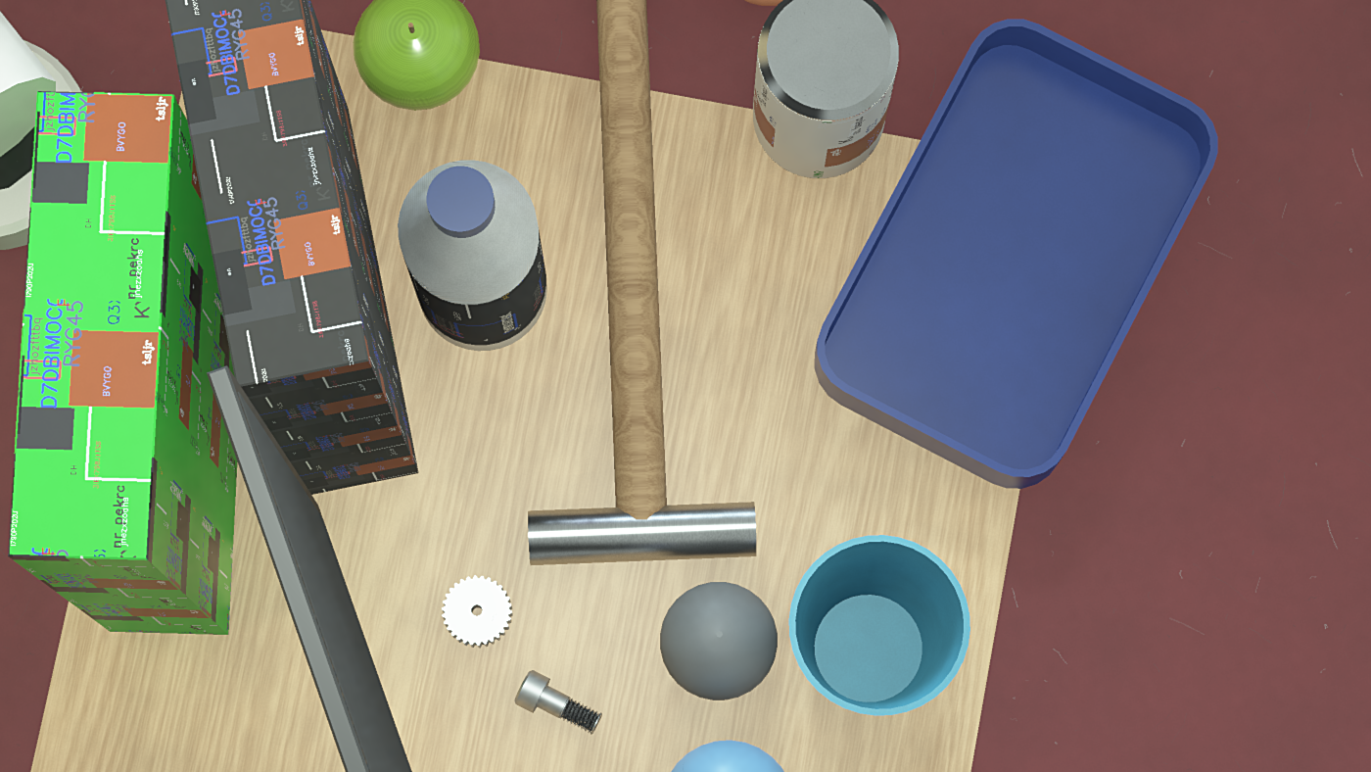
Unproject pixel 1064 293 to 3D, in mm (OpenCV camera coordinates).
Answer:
(188, -46, 1768)

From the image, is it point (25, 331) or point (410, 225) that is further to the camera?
point (410, 225)

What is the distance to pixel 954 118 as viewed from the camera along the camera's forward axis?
1784 mm

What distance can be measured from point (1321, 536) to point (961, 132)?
0.268 metres

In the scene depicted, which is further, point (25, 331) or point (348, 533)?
point (348, 533)

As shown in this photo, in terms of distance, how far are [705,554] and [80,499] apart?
36.4 cm

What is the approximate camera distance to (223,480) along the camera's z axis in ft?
5.590

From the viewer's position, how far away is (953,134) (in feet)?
5.848

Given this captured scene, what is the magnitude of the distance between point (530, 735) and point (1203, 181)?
42.5 cm

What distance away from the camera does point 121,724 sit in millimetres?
1731

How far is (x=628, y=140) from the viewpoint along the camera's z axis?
175.8 centimetres

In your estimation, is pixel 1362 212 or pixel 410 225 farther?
pixel 1362 212

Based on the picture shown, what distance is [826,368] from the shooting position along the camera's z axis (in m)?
1.727

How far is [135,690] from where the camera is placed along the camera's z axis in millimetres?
1734

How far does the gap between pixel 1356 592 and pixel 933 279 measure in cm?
25.7

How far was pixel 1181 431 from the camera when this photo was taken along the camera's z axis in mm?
1759

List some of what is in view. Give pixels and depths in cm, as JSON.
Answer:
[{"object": "gear", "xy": [472, 600], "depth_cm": 172.9}, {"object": "cup", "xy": [879, 625], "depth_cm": 173.6}]

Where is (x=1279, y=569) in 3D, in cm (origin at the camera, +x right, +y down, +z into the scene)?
(29.1, 9.0, 174.7)
